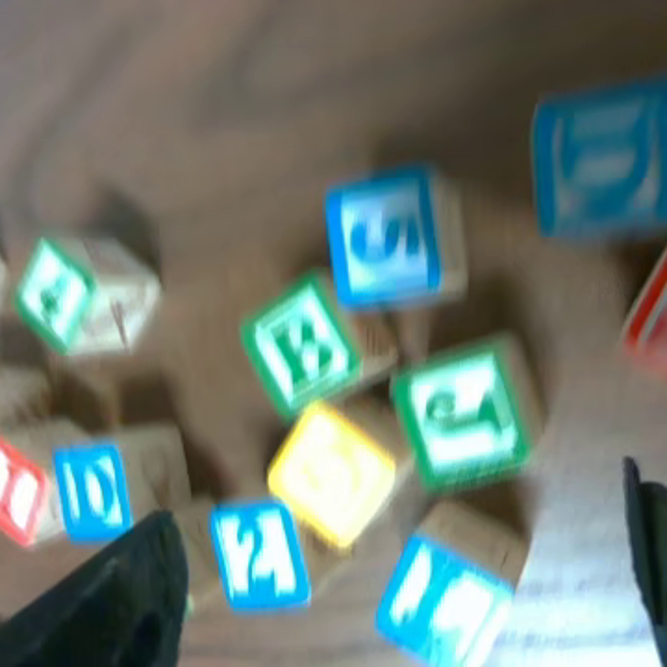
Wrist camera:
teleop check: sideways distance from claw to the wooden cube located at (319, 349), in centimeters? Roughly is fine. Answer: left: 2 cm
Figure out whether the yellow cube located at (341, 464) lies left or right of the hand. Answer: left
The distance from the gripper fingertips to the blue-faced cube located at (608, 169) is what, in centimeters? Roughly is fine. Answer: 10 cm
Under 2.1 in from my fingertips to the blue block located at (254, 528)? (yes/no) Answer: no
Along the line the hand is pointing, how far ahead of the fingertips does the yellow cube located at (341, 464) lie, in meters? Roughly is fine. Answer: 0.06 m
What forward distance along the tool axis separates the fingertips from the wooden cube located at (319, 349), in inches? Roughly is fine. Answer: 3 in
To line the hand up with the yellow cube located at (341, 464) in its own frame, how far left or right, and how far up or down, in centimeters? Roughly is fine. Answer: left: 1 cm, down: 3 cm
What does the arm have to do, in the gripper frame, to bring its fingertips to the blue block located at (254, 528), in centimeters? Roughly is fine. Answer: left: 4 cm, down: 5 cm, forward: 6 cm
